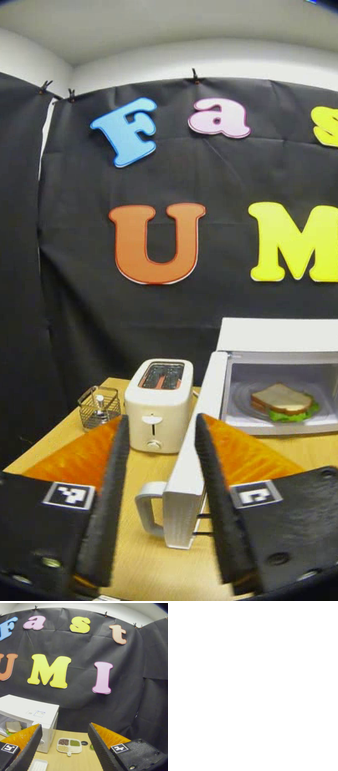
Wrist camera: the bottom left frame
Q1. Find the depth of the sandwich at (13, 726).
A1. about 42.8cm

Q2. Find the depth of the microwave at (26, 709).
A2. about 42.2cm

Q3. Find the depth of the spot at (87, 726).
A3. about 80.6cm

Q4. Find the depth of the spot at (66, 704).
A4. about 77.1cm

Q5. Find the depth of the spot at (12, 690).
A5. about 68.2cm

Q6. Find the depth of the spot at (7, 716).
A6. about 32.6cm

